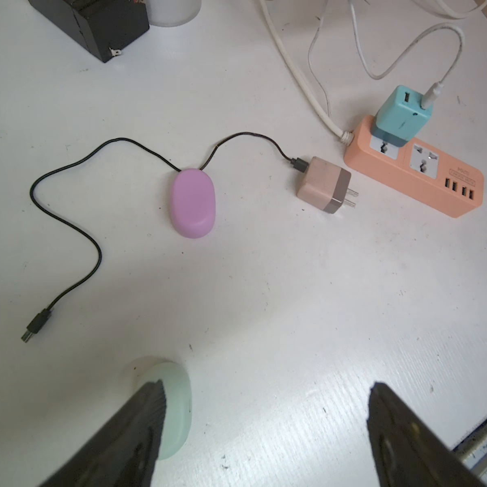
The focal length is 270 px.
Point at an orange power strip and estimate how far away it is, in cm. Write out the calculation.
Pixel: (417, 169)
Endpoints: (354, 138), (482, 201)
Size in pixels = sqrt((482 - 354)^2 + (201 - 138)^2) = 143 px
Real size: about 15.9 cm
Depth = focal length * real size / size in pixels = 270 * 15.9 / 143 = 30.0 cm
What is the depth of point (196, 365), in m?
0.229
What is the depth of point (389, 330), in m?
0.273
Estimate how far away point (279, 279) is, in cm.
26.4
